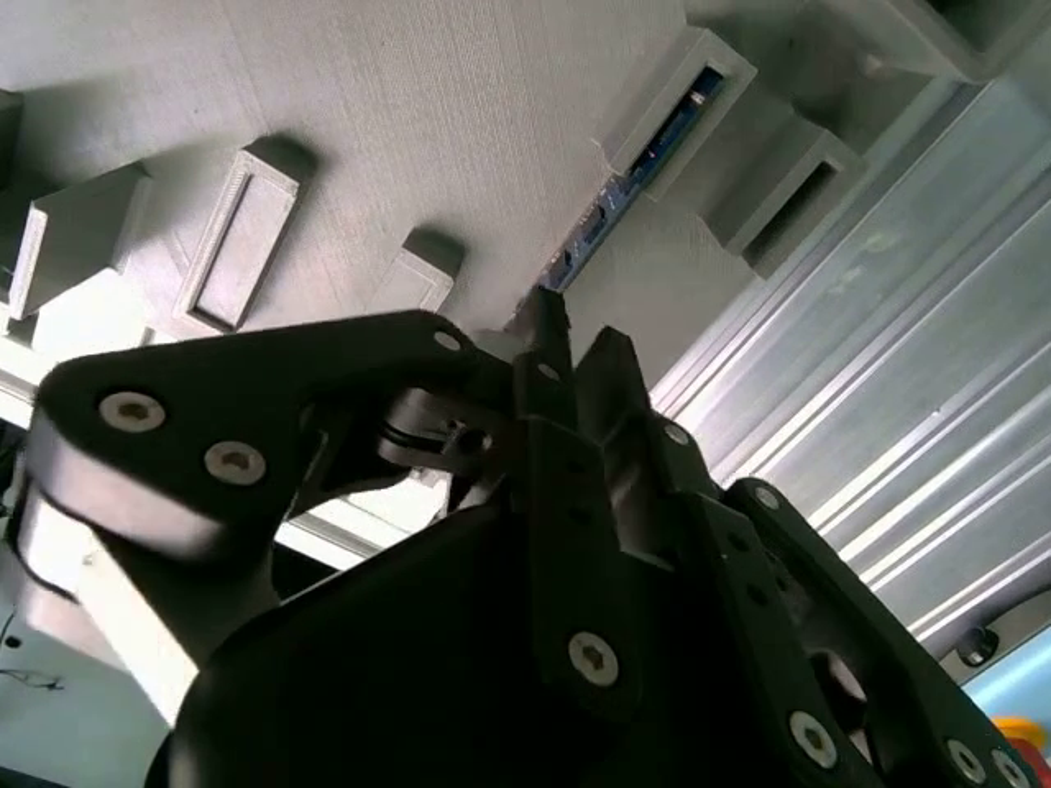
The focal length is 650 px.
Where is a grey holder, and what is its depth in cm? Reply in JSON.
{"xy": [271, 171], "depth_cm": 16.7}
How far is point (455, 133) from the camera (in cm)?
17.1
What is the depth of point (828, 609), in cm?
10.4
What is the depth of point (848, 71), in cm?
16.1
